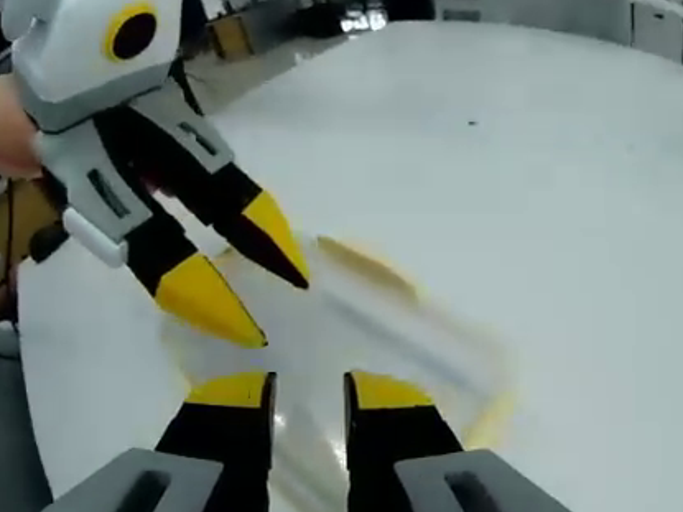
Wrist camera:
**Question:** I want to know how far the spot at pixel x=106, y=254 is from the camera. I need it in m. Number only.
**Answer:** 0.11

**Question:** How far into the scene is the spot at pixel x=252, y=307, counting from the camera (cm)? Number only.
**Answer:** 27

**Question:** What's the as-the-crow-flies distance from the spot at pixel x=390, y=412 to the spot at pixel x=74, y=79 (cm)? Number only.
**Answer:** 15

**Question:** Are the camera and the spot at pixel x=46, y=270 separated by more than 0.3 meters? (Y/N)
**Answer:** Y

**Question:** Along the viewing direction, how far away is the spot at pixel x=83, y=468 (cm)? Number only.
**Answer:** 18

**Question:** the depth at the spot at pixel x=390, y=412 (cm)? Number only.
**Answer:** 9

